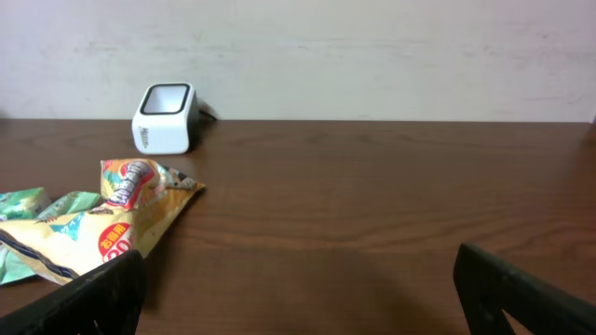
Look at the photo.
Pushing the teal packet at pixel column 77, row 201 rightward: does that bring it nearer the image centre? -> yes
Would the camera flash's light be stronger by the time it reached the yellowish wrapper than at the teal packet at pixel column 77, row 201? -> yes
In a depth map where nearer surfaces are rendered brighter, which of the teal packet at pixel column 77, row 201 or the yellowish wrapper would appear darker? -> the teal packet
